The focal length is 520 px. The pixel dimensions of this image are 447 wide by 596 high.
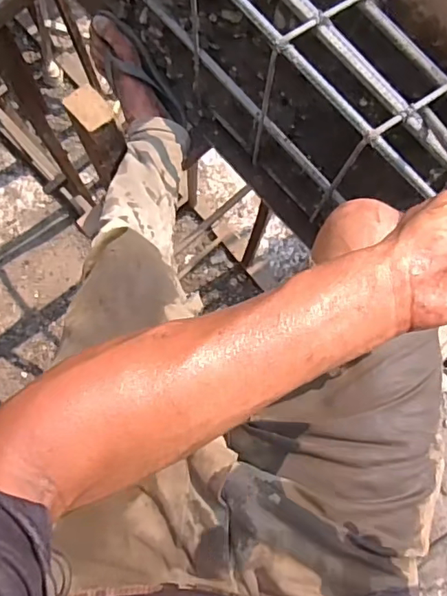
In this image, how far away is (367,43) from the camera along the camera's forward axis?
69.0 centimetres

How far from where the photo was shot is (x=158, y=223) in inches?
28.92

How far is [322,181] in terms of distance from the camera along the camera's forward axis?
2.573 feet

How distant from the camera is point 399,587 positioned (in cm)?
41.6

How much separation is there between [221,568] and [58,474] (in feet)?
0.552

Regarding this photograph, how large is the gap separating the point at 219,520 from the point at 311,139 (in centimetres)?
65.0

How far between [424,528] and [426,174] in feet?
1.475

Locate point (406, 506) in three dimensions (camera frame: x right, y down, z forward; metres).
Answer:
(0.145, 0.165, 0.415)

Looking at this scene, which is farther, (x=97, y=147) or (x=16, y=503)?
(x=97, y=147)

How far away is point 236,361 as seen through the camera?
0.969 feet

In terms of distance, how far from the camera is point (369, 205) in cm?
49.0

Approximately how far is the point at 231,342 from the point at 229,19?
66.5 cm

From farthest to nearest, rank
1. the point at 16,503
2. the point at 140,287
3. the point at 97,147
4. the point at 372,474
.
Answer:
the point at 97,147 > the point at 140,287 > the point at 372,474 > the point at 16,503

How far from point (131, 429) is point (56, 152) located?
161.7 centimetres

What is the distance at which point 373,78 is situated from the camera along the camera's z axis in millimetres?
615

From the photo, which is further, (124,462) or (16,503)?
(124,462)

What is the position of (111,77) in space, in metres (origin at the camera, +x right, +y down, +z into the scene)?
(-0.196, -0.388, 0.909)

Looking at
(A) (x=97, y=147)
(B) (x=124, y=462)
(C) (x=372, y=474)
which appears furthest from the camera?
(A) (x=97, y=147)

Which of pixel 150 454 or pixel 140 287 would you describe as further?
pixel 140 287

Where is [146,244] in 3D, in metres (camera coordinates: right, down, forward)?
(-0.089, -0.062, 0.598)

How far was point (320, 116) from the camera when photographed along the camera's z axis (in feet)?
2.750

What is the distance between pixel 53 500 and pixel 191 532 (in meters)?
0.148

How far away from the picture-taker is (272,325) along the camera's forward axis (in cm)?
30.2
